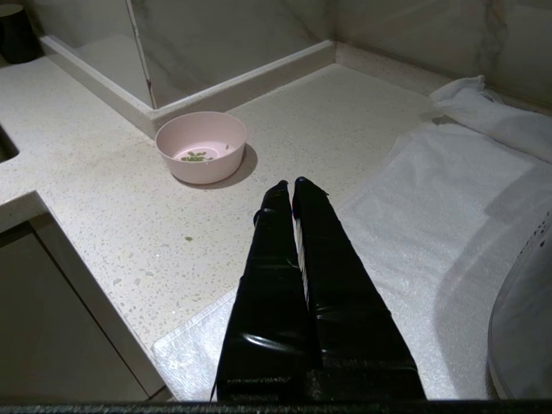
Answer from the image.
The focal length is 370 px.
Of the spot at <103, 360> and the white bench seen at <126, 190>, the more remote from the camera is the spot at <103, 360>.
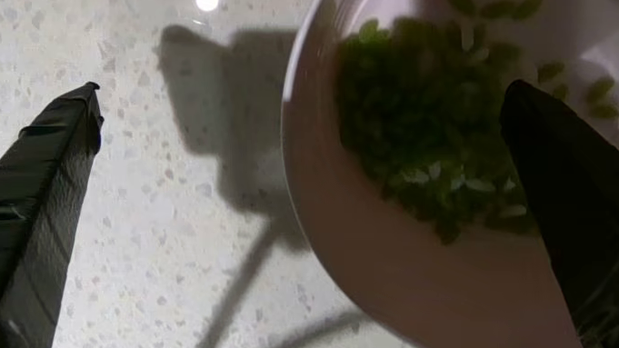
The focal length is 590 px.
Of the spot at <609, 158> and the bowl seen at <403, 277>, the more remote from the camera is the bowl seen at <403, 277>.
